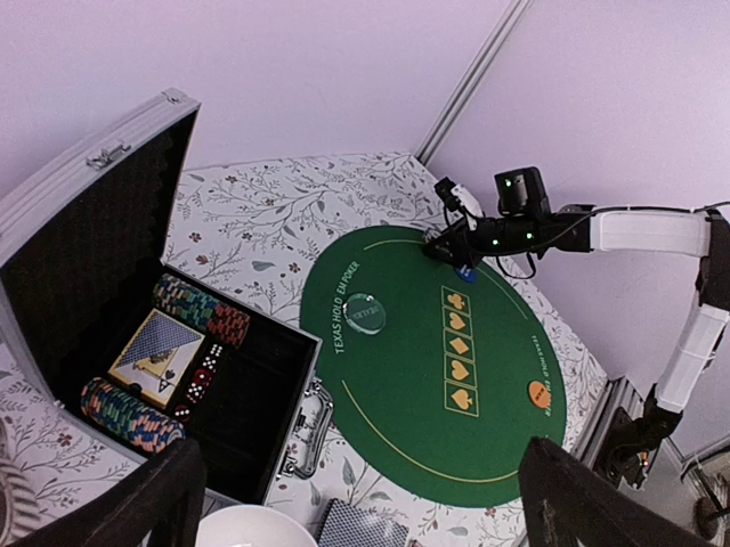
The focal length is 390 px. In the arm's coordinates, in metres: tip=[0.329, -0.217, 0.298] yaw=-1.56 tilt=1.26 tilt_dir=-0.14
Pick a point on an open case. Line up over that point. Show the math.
Open case: at (69, 228)
Spot straight below the gripper: (233, 529)
Error right in the image ~ -0.161 m
Error up in the image ~ 0.127 m
Image right, in the arm's axes = (cos(yaw), sin(yaw)) = (cos(-1.56), sin(-1.56)) = (0.011, -1.000)
Image up, in the arm's axes = (-sin(yaw), cos(yaw)) = (1.000, 0.011)
Move = error right * image right + error up * image up = -0.161 * (0.011, -1.000) + 0.127 * (1.000, 0.011) = (0.125, 0.162) m
New position = tip + move = (0.329, -0.217) + (0.125, 0.162) = (0.454, -0.055) m
Distance to move = sqrt(0.125**2 + 0.162**2) = 0.205 m
Already lined up (within 0.02 m)? 0.205 >= 0.02, so no
